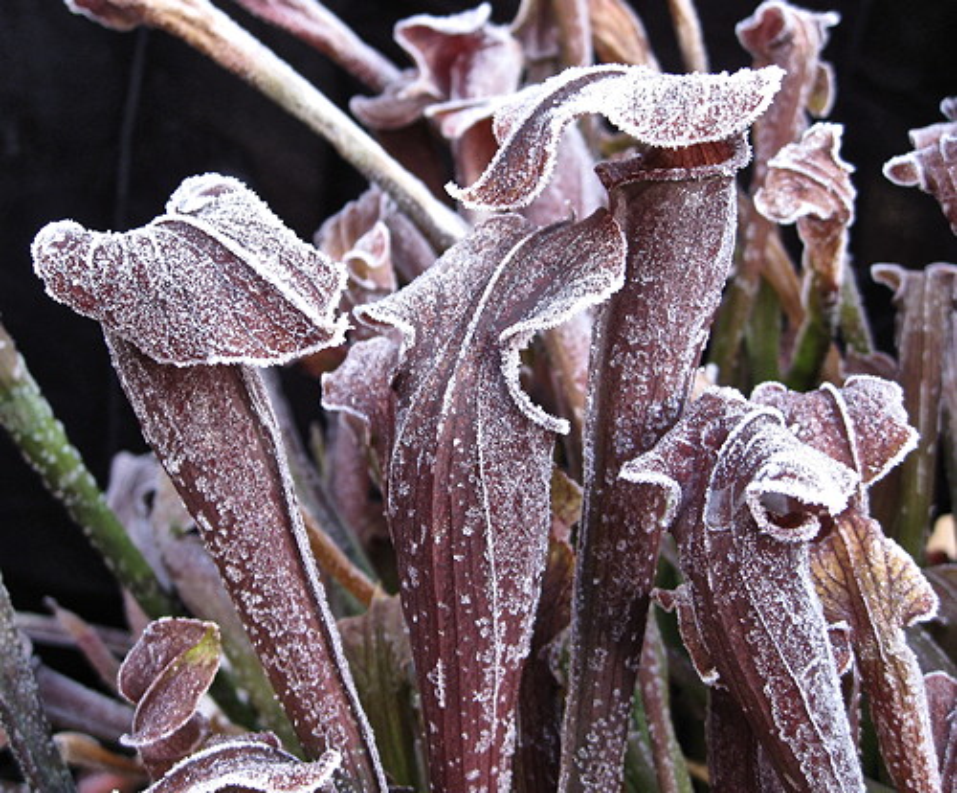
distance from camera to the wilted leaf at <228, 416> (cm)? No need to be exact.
About 26 centimetres.

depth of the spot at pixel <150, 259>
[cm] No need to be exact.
About 23 centimetres.

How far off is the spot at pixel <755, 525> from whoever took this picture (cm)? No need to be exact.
About 24 centimetres.

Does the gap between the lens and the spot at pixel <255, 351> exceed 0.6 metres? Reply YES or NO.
NO.

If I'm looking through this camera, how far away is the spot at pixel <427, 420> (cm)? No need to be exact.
About 26 centimetres.

